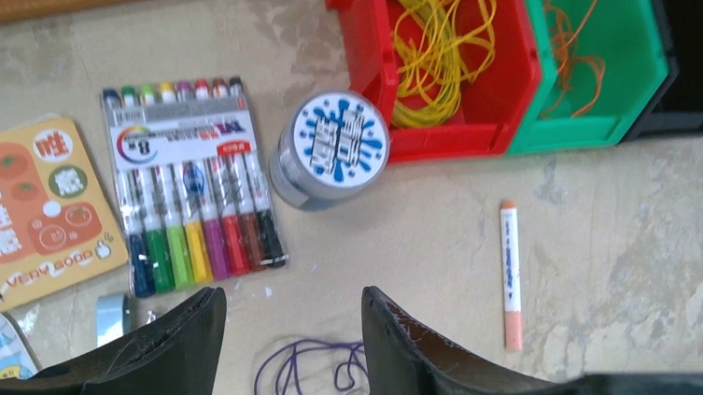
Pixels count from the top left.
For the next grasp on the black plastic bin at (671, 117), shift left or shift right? right
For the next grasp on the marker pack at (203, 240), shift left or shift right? left
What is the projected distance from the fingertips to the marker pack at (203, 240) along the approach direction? 9.2 cm
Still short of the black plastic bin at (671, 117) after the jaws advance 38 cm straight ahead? no
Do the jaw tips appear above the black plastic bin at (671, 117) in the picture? no
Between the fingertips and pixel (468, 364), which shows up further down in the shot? pixel (468, 364)
